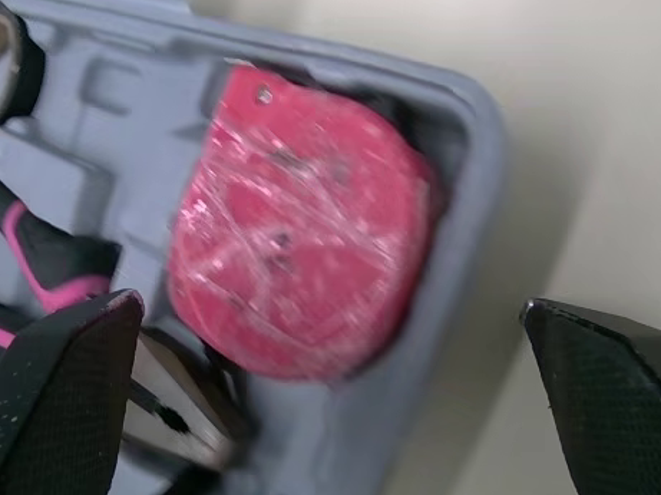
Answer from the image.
Question: The spot at (276, 52) is less than 5 cm from camera, true?
Answer: No

Question: Please report the distance between the lens and the spot at (215, 106). Give it in cm. Use a full sentence.
Answer: Seen from the camera, the spot at (215, 106) lies at a depth of 14.0 cm.

Question: Please report the distance between the lens and the spot at (386, 286). Give it in cm. Use a full sentence.
Answer: The spot at (386, 286) sits 10.1 cm from the camera.

Question: Would the spot at (155, 244) be farther from the viewpoint than the spot at (651, 468)?
Answer: Yes

Question: What's the depth of the spot at (344, 215) in this frame (cm)? Use a full sentence.
Answer: The spot at (344, 215) lies at roughly 10.7 cm from the camera.

